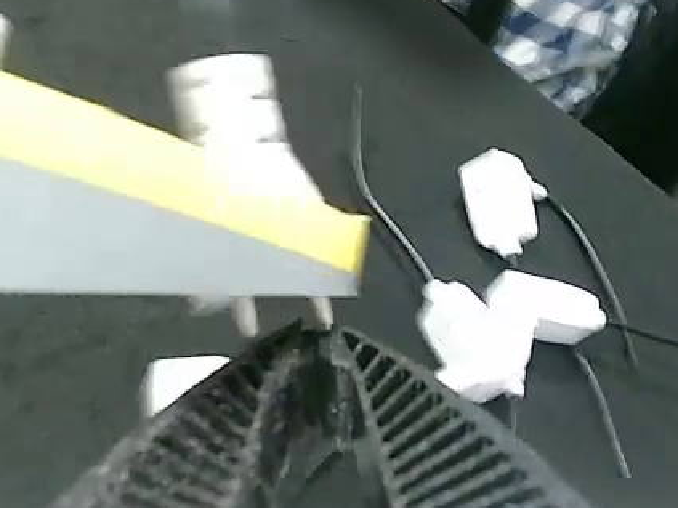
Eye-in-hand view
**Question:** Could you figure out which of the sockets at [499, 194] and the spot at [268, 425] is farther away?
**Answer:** sockets at [499, 194]

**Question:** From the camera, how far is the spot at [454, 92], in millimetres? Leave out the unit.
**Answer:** 414

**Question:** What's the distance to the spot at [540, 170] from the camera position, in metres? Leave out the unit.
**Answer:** 0.400

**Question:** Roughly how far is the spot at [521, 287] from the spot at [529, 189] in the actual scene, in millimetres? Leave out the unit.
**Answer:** 65

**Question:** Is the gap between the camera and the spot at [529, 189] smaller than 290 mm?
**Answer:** No

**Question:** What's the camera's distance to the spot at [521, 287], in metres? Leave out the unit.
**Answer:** 0.336

